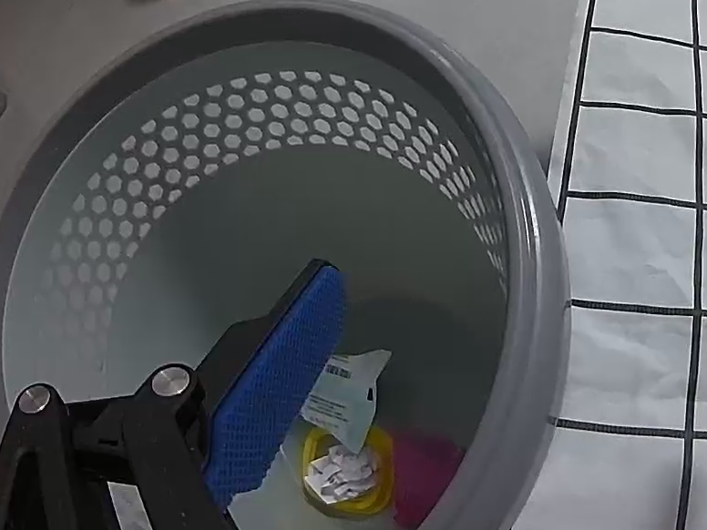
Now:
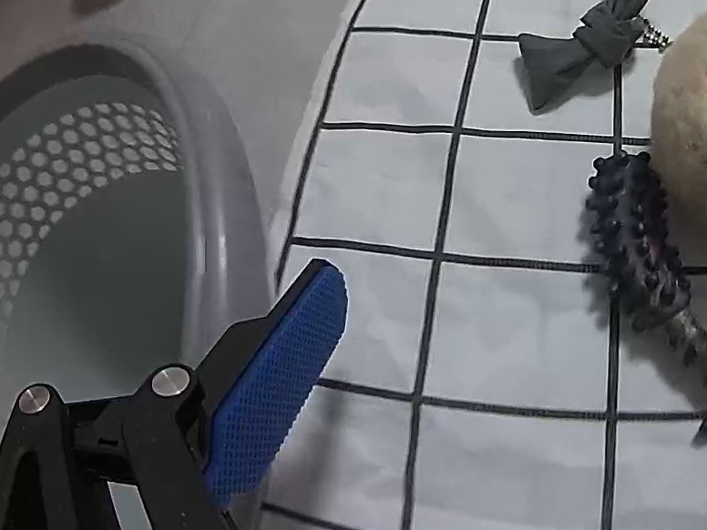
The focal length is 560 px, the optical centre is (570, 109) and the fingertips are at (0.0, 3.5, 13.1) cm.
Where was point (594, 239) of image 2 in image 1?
out of view
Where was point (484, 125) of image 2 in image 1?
out of view
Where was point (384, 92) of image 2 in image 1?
[630, 81]
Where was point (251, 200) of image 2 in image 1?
[536, 159]
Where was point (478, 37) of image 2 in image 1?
[697, 47]
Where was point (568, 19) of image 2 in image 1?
out of view
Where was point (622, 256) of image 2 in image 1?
out of view
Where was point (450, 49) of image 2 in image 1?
[676, 53]
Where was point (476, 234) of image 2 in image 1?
out of view
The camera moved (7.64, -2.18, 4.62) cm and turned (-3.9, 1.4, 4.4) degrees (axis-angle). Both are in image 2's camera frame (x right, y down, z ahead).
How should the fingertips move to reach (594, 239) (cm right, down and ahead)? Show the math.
In image 1: out of view, so can't triangulate
Estimated depth ≈ 14.5 cm
Right of the camera = (x − centre x) × depth ÷ focal length = (594 − 570) × 14.5 ÷ 560 = 0.6 cm
Down from the camera = (y − centre y) × depth ÷ focal length = (239 − 109) × 14.5 ÷ 560 = 3.4 cm
From the fingertips = (right, down, depth) − fingertips = (0.6, 3.4, 14.5) − (0.0, 3.5, 13.1) = (0.6, -0.1, 1.4) cm
If I closed now, would that point be between the fingertips? maybe
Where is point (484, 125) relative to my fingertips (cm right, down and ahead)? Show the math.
In image 1: out of view, so can't triangulate
Estimated depth ≈ 16.5 cm
Right of the camera = (x − centre x) × depth ÷ focal length = (484 − 570) × 16.5 ÷ 560 = -2.5 cm
Down from the camera = (y − centre y) × depth ÷ focal length = (125 − 109) × 16.5 ÷ 560 = 0.5 cm
From the fingertips = (right, down, depth) − fingertips = (-2.5, 0.5, 16.5) − (0.0, 3.5, 13.1) = (-2.5, -3.0, 3.4) cm
If I closed now, would that point be between the fingertips? no
